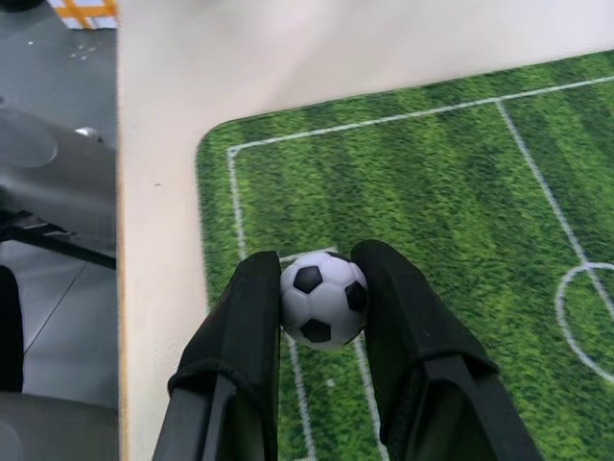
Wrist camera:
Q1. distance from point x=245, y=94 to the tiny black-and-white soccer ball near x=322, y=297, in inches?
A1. 4.6in

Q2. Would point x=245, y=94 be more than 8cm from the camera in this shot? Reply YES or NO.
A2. YES

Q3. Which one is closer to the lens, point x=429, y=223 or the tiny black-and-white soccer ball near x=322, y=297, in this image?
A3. the tiny black-and-white soccer ball near x=322, y=297

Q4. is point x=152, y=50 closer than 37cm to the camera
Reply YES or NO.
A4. YES

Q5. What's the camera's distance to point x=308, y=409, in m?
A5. 0.109m

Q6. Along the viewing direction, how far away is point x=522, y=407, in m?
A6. 0.104m

